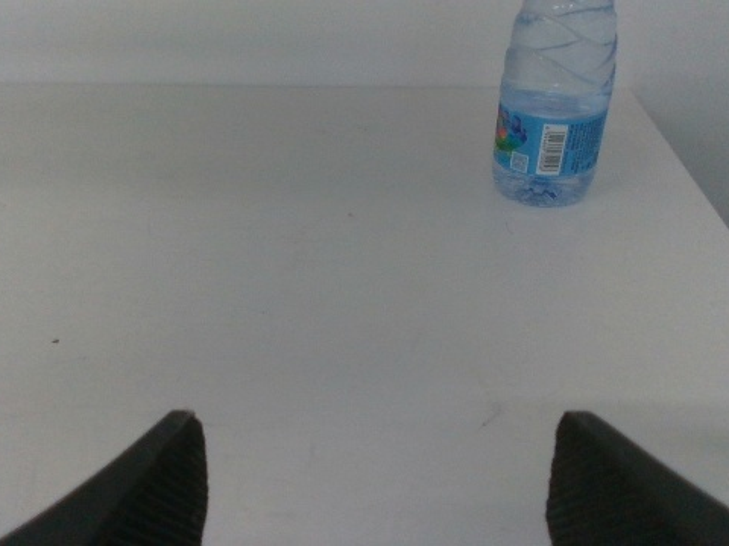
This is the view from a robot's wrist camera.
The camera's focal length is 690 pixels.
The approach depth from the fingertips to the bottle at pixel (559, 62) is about 31 cm.
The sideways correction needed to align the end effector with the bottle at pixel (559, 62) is 11 cm right.
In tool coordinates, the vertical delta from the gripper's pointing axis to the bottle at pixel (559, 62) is 5 cm up.
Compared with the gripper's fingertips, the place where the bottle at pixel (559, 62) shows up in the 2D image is higher.
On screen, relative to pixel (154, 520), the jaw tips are higher.
